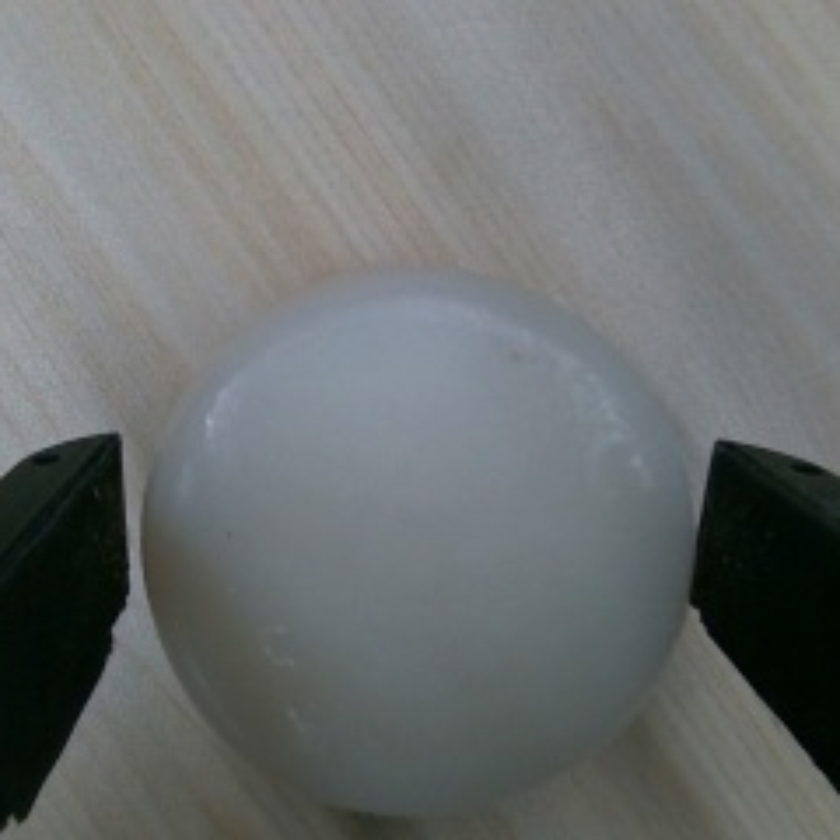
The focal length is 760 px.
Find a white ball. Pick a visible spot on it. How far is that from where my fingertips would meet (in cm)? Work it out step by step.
Where the fingertips would meet: at (394, 478), depth: about 11.2 cm
White ball: at (414, 533), depth: about 7.4 cm
Forward = object depth - fingertip depth = 7.4 - 11.2 = -3.8 cm
Right of the fingertips: about -0.1 cm
Down from the fingertips: about 0.3 cm
Total distance = sqrt(forward^2 + right^2 + down^2) = sqrt((-3.8)^2 + (-0.1)^2 + 0.3^2) = 3.8 cm
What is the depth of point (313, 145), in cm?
11.5
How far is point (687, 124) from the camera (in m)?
0.116
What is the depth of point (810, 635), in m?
0.075
